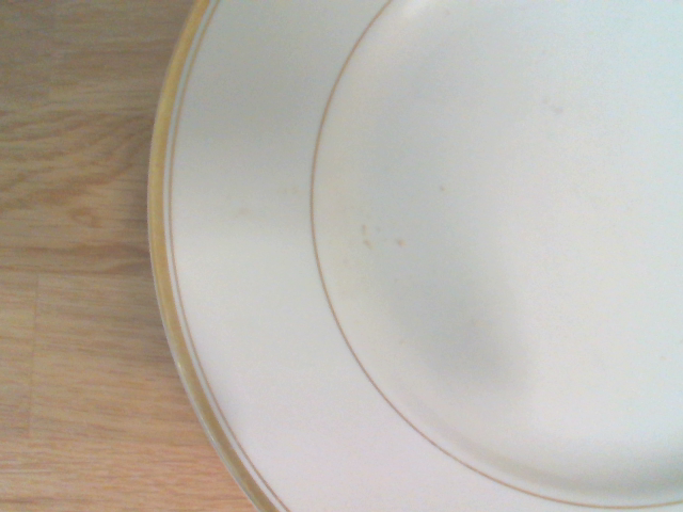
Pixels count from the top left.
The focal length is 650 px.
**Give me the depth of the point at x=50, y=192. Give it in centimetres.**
18.9 centimetres

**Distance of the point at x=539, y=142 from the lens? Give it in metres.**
0.185 metres

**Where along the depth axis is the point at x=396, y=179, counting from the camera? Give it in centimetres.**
18.6 centimetres

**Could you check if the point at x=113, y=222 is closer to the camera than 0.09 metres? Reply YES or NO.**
NO

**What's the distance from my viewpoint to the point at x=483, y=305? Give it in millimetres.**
184 millimetres

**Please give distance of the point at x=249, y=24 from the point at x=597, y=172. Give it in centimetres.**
10.6 centimetres

